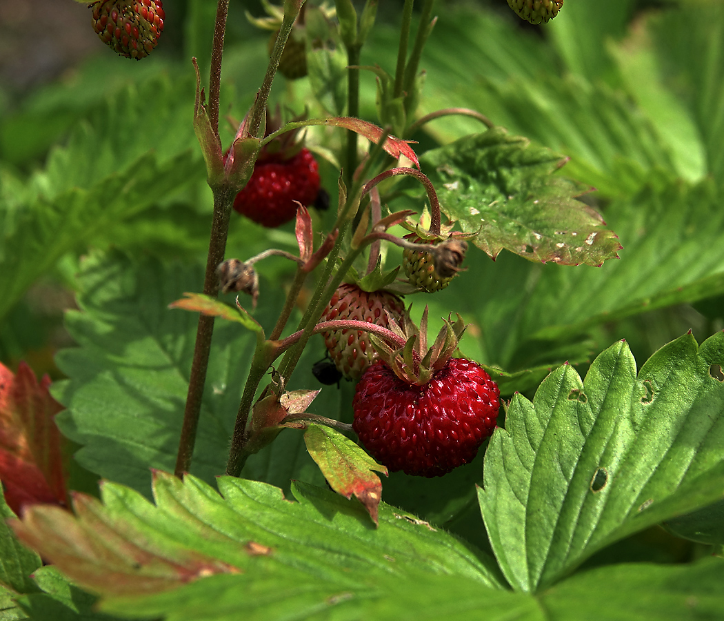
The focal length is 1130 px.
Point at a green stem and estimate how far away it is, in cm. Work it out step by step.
Pixel: (204, 329)
Edge pixels: (180, 475), (226, 188)
Apparent size = sqrt((226 - 180)^2 + (475 - 188)^2) = 291 px
Actual size ≈ 2.9 cm
Depth = focal length * actual size / apparent size = 1130 * 2.9 / 291 = 11.3 cm
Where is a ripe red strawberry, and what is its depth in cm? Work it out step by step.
Pixel: (424, 402)
Edge pixels: (424, 476), (425, 308)
Apparent size = sqrt((425 - 424)^2 + (476 - 308)^2) = 168 px
Actual size ≈ 1.6 cm
Depth = focal length * actual size / apparent size = 1130 * 1.6 / 168 = 10.8 cm
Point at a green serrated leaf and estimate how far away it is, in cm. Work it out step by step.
Pixel: (252, 552)
Edge pixels: (17, 530), (524, 603)
Apparent size = sqrt((524 - 17)^2 + (603 - 530)^2) = 512 px
Actual size ≈ 4.4 cm
Depth = focal length * actual size / apparent size = 1130 * 4.4 / 512 = 9.7 cm
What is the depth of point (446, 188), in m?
0.12
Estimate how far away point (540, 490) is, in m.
0.11
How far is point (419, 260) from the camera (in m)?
0.11
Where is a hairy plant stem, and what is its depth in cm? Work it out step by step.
Pixel: (305, 322)
Edge pixels: (227, 473), (386, 131)
Apparent size = sqrt((386 - 227)^2 + (473 - 131)^2) = 377 px
Actual size ≈ 3.5 cm
Depth = focal length * actual size / apparent size = 1130 * 3.5 / 377 = 10.5 cm
